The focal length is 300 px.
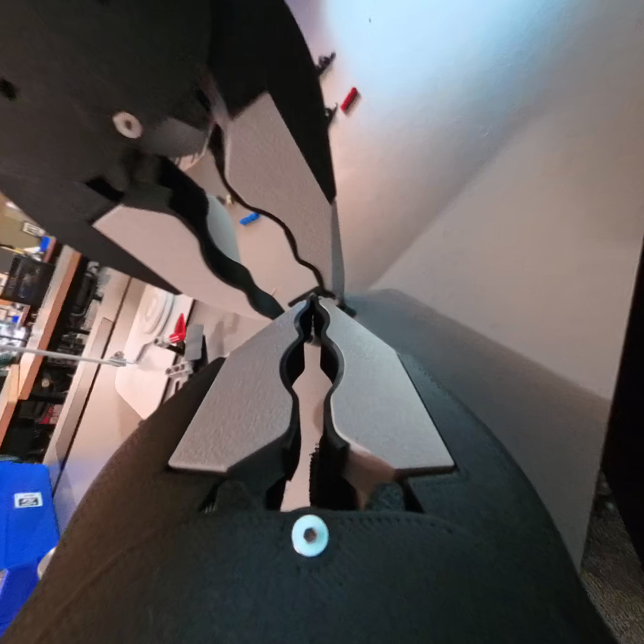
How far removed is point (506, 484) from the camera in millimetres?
61

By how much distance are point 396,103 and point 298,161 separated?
0.131m

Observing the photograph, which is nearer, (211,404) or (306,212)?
(211,404)

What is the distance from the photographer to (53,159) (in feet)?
0.251

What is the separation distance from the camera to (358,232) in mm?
175

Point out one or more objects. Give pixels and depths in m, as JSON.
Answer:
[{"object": "blue bin", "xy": [2, 512], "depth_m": 0.373}]

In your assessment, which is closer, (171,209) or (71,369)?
(171,209)

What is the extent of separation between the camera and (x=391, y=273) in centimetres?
15.2

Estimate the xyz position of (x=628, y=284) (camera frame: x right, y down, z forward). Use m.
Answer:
(0.093, -0.011, 0.094)

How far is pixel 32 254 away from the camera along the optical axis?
356.1cm

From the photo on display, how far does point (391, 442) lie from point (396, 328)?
0.079 meters

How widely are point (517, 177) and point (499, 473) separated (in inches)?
4.64

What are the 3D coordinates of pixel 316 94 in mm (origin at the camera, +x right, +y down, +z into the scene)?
(-2, -64, 85)

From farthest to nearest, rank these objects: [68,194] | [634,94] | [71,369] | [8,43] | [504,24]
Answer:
[71,369] → [504,24] → [634,94] → [68,194] → [8,43]

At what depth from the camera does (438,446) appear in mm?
68

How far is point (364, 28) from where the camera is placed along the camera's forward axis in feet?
0.760

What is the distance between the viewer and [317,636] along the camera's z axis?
38mm

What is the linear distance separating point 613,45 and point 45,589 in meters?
0.221
